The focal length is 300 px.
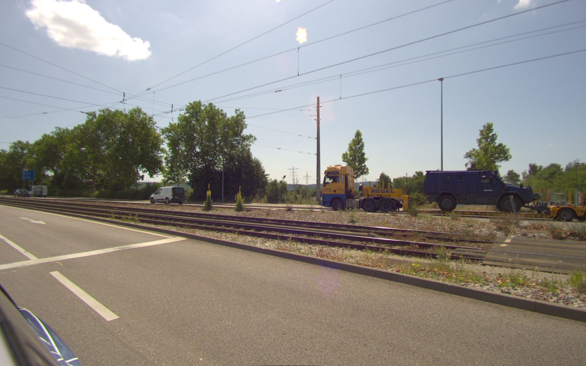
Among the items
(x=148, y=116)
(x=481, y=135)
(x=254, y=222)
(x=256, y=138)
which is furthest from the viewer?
(x=148, y=116)

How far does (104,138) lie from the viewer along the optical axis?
204ft

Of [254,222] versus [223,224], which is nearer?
[223,224]

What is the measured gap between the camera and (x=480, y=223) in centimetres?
1245

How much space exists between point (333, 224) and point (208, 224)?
5789 mm

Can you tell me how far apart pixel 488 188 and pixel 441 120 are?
10598mm

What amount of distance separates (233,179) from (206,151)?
273 inches

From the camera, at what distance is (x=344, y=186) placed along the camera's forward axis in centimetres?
2518

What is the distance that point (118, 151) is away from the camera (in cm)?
5520

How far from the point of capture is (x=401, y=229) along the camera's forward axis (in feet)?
38.7

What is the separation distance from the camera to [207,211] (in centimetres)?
2211

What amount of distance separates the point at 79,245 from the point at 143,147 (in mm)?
50348

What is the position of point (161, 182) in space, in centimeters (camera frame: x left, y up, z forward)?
(2019, -13, 4856)

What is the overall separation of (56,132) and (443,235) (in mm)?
91486

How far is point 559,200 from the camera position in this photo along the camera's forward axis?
761 inches

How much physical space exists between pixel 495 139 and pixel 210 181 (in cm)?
3416

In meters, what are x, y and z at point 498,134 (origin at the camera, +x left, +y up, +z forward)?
(-19.50, 4.27, 28.33)

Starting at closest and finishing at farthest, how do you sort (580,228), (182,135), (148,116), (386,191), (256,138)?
(580,228) → (386,191) → (182,135) → (256,138) → (148,116)

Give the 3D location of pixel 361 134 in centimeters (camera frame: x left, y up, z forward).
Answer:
(-814, 516, 3395)

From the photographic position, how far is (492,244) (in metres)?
8.04

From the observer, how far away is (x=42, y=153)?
72.0 metres

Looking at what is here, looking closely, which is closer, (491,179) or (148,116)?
(491,179)

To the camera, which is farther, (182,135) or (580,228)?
(182,135)
